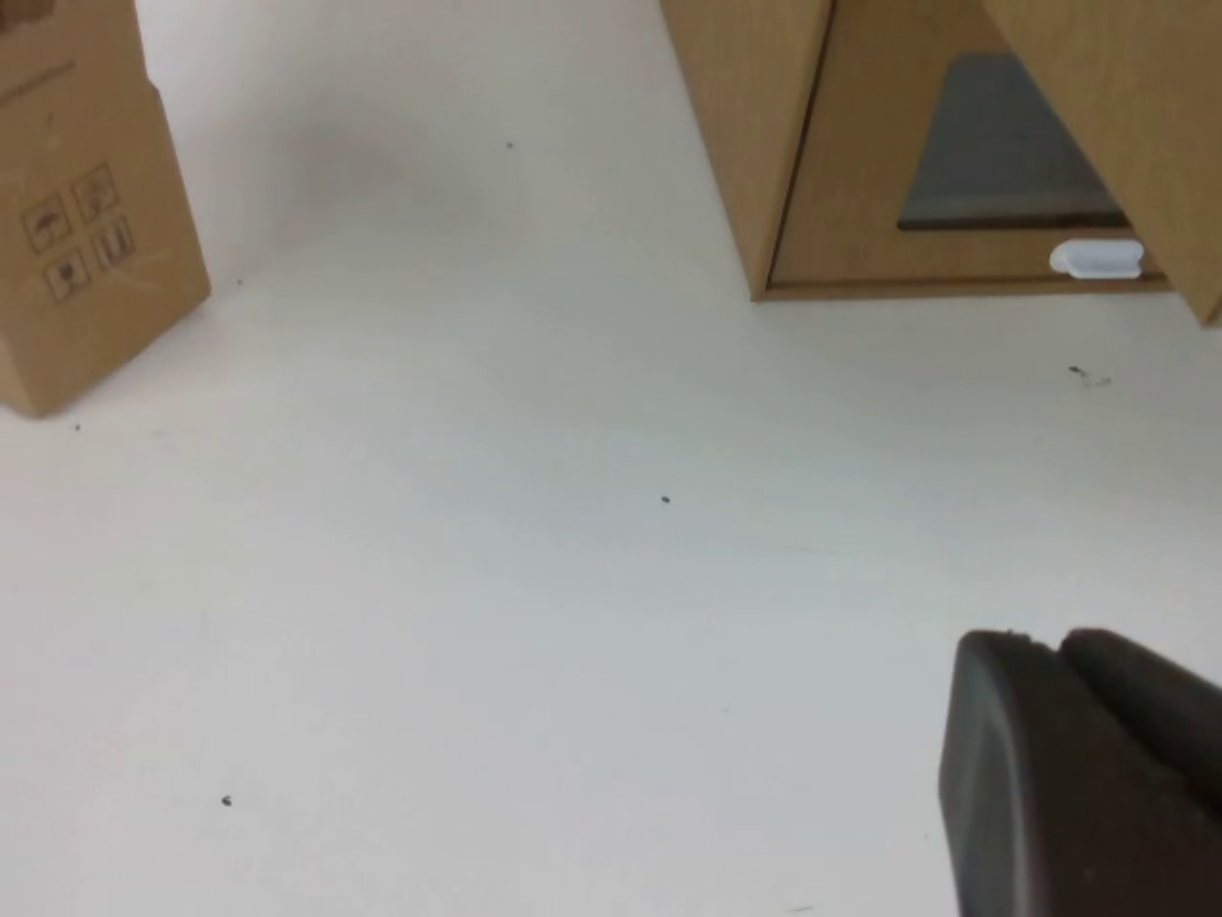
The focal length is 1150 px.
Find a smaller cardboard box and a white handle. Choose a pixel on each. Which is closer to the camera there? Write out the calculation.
Smaller cardboard box: pixel (100, 243), depth ≈ 38.4 cm
White handle: pixel (1089, 258), depth ≈ 44.4 cm
Comparison: 38.4 < 44.4
Answer: smaller cardboard box
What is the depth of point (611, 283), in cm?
46.4
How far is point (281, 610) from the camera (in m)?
0.35
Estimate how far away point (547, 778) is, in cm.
31.3
